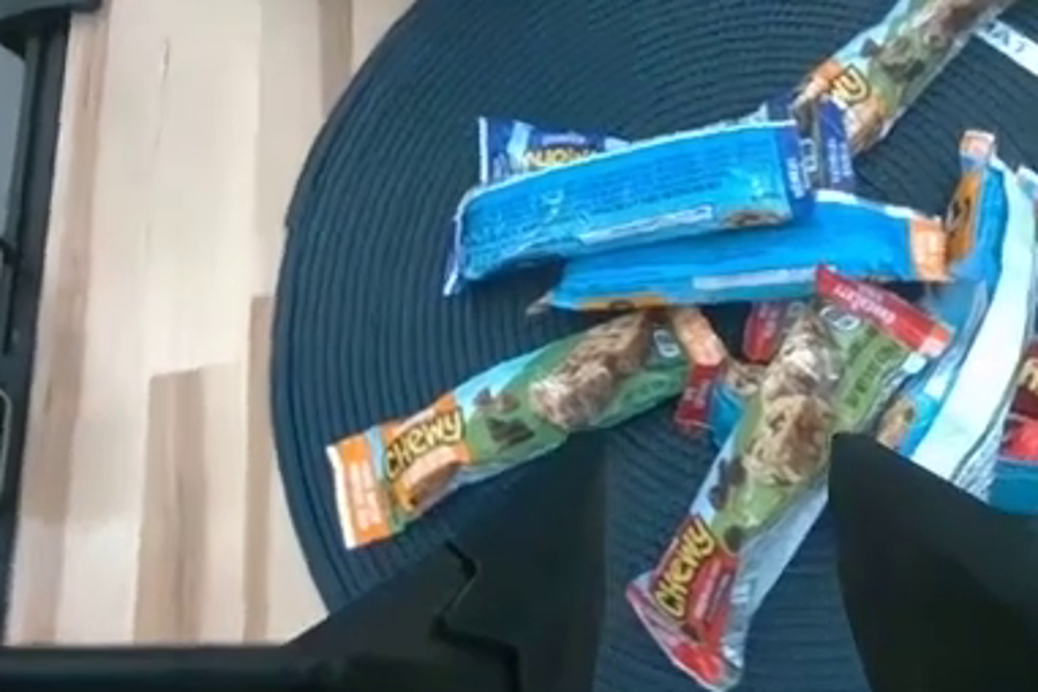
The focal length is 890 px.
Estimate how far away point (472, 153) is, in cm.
34.7
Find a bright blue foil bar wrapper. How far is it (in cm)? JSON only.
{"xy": [706, 181], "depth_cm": 27.4}
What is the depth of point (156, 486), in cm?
33.2
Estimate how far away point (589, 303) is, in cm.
29.4
